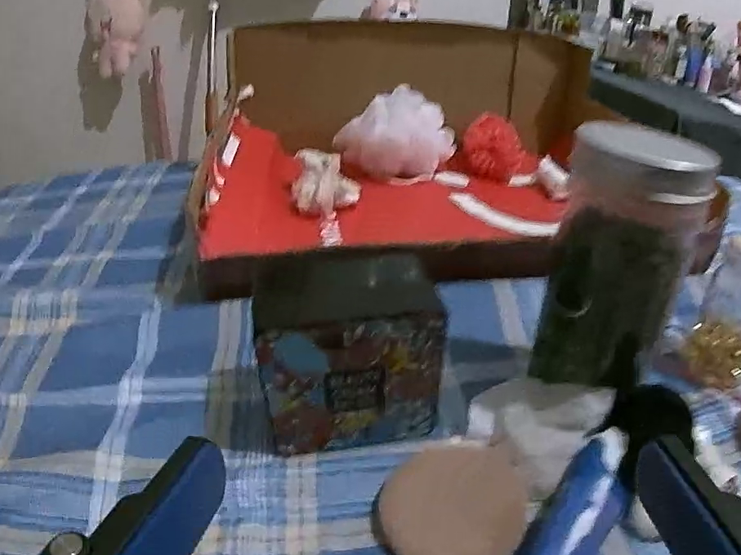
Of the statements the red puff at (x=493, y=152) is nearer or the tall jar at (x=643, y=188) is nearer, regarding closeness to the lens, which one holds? The tall jar is nearer.
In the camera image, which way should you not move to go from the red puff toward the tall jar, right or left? Left.
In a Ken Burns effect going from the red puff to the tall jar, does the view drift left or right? Right.
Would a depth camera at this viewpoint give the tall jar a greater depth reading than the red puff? No.
